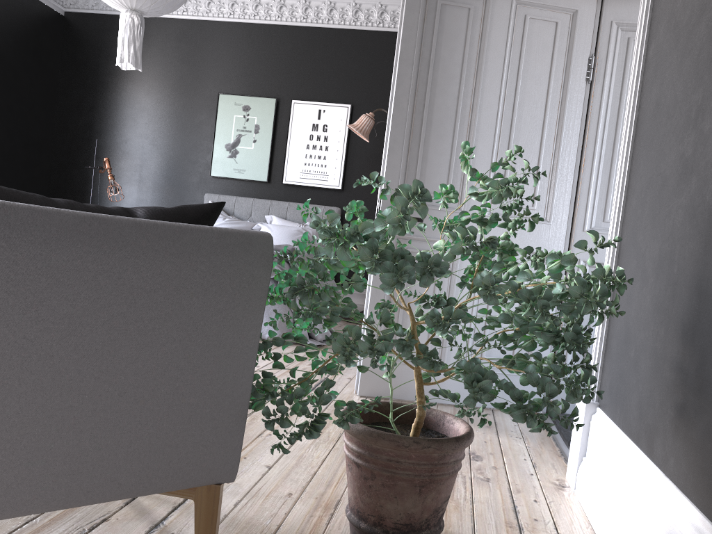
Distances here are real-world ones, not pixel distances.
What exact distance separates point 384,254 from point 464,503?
1.23 metres

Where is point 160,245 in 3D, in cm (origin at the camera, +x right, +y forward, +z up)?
(-35, 111, 6)

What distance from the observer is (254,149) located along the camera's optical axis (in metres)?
7.87

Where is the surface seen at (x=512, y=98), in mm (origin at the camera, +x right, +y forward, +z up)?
(853, 3367, 988)

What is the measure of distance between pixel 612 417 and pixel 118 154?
7676mm

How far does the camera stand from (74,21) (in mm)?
8279

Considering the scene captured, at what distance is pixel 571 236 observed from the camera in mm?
3453

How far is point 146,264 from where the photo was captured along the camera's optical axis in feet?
3.59

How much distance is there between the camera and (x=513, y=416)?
1.23m

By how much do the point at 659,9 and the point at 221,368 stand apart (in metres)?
1.93

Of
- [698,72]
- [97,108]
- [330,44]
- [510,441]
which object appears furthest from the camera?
[97,108]

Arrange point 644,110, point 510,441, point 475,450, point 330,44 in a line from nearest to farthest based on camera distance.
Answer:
point 644,110 < point 475,450 < point 510,441 < point 330,44

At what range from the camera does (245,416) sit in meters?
1.31

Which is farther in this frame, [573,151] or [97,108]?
[97,108]

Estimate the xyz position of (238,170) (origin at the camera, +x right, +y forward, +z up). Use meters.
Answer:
(-1.51, 7.91, 1.39)

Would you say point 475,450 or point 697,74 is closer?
point 697,74

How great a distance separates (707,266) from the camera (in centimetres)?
143

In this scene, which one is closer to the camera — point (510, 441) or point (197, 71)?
point (510, 441)

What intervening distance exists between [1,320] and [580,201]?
3.11m

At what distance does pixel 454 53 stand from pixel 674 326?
2.20 metres

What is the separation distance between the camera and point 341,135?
7.68 meters

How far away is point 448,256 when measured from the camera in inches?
48.4

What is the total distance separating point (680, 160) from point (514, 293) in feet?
2.63
